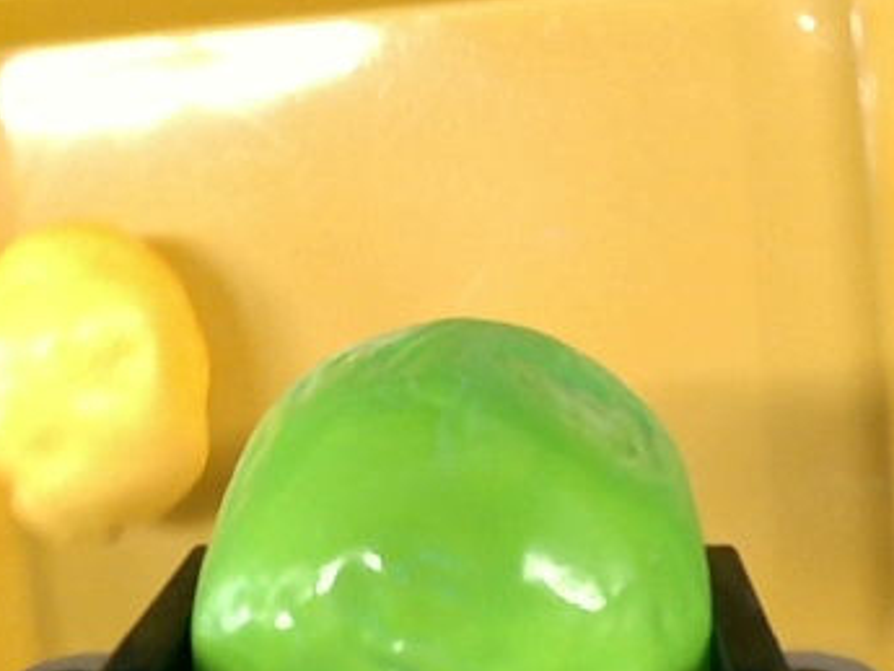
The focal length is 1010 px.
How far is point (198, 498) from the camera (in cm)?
32.4
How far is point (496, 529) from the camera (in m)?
0.12
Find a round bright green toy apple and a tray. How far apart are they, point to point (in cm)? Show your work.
Round bright green toy apple: pixel (454, 607), depth ≈ 11.2 cm
Tray: pixel (649, 120), depth ≈ 31.7 cm
Gap in the image plane ≈ 9.5 cm
Depth gap = 31.7 − 11.2 = 20.5 cm
Straight-line distance = √(gap in the image plane² + depth gap²) = √(9.5² + 20.5²) = 22.6 cm
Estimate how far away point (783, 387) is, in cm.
31.6
